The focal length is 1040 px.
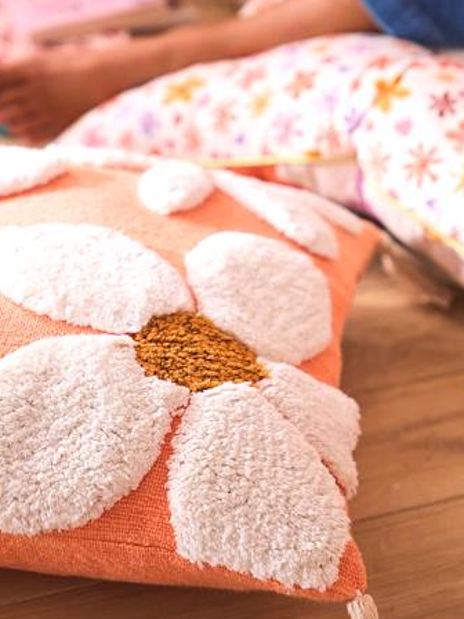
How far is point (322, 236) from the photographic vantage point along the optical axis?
0.86 m

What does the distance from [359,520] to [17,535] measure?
0.27 m

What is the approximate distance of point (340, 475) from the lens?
2.20 ft

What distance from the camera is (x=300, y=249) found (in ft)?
2.76

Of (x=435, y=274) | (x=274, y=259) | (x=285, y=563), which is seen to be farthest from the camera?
(x=435, y=274)

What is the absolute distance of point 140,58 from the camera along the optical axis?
1.22 metres

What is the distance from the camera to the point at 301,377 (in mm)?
711

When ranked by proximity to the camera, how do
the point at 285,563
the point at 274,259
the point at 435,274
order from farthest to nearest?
the point at 435,274, the point at 274,259, the point at 285,563

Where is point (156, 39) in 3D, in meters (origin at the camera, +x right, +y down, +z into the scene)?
(-0.09, -0.32, 1.25)

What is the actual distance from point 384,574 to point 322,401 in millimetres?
132

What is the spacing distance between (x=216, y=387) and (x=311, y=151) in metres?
0.42

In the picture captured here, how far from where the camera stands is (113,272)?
2.37 ft

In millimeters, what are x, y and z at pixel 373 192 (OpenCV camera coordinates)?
(136, -112, 1000)

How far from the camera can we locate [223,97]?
3.61 feet

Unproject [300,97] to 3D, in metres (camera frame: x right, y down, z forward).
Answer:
(0.07, -0.21, 1.05)

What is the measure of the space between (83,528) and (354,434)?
21 cm

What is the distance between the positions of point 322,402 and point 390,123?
0.37m

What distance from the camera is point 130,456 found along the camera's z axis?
626 mm

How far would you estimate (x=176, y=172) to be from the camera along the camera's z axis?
836 mm

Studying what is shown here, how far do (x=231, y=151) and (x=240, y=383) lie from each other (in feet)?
1.49

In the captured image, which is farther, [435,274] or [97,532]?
[435,274]

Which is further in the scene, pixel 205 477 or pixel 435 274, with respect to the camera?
pixel 435 274

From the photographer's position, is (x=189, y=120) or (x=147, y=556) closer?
(x=147, y=556)
